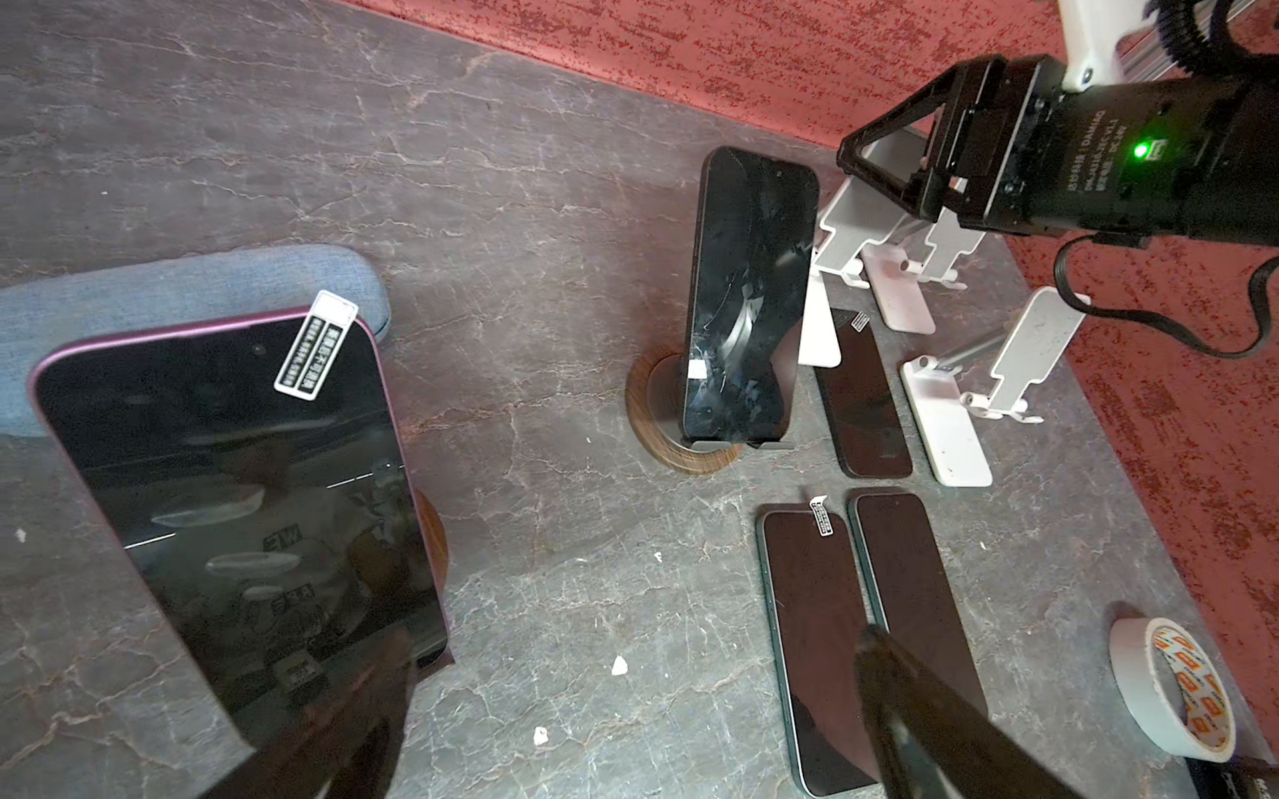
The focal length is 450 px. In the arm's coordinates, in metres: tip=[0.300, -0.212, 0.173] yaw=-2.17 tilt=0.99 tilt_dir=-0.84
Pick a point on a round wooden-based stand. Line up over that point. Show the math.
Round wooden-based stand: at (655, 403)
Going straight down, the gripper lands at: (520, 652)
Offset right in the picture ≈ 0.073 m
Offset up in the picture ≈ 0.140 m
Picture right, in the arm's axes = (cos(yaw), sin(yaw)) = (cos(-2.17), sin(-2.17)) = (-0.564, -0.826)
Picture up, in the arm's axes = (-sin(yaw), cos(yaw)) = (0.826, -0.564)
Move = offset right · picture right + offset up · picture up = 0.073 · (-0.564, -0.826) + 0.140 · (0.826, -0.564) = (0.074, -0.139) m
New position = tip + move = (0.300, -0.212) + (0.074, -0.139) = (0.374, -0.351) m
Distance to move = √(0.074² + (-0.139)²) = 0.157 m
Lined up already (within 0.02 m)? 0.157 ≥ 0.02, so no
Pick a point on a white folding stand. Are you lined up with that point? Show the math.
White folding stand: at (1032, 347)
Going straight down, the gripper lands at: (520, 652)
Offset right in the picture ≈ 0.353 m
Offset up in the picture ≈ 0.190 m
Picture right, in the arm's axes = (cos(yaw), sin(yaw)) = (cos(-2.17), sin(-2.17)) = (-0.564, -0.826)
Picture up, in the arm's axes = (-sin(yaw), cos(yaw)) = (0.826, -0.564)
Move = offset right · picture right + offset up · picture up = 0.353 · (-0.564, -0.826) + 0.190 · (0.826, -0.564) = (-0.042, -0.399) m
New position = tip + move = (0.300, -0.212) + (-0.042, -0.399) = (0.258, -0.611) m
Distance to move = √((-0.042)² + (-0.399)²) = 0.401 m
Lined up (within 0.02 m)? 0.401 ≥ 0.02, so no
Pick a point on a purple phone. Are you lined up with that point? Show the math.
Purple phone: at (250, 489)
Going straight down, the gripper lands at: (520, 652)
Offset right in the picture ≈ -0.097 m
Offset up in the picture ≈ 0.041 m
Picture right, in the arm's axes = (cos(yaw), sin(yaw)) = (cos(-2.17), sin(-2.17)) = (-0.564, -0.826)
Picture up, in the arm's axes = (-sin(yaw), cos(yaw)) = (0.826, -0.564)
Move = offset right · picture right + offset up · picture up = -0.097 · (-0.564, -0.826) + 0.041 · (0.826, -0.564) = (0.089, 0.057) m
New position = tip + move = (0.300, -0.212) + (0.089, 0.057) = (0.389, -0.155) m
Distance to move = √(0.089² + 0.057²) = 0.106 m
Lined up (within 0.02 m)? 0.106 ≥ 0.02, so no
